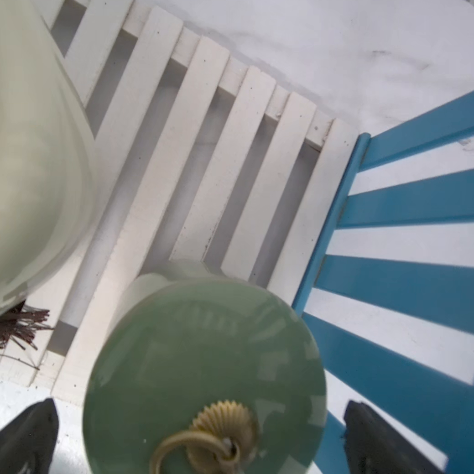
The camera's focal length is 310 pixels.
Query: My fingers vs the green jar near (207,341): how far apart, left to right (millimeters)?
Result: Right: 1 mm.
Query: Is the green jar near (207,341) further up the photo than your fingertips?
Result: Yes.
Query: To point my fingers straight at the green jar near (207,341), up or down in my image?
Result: Up.
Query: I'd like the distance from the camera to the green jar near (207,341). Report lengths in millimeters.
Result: 86 mm.
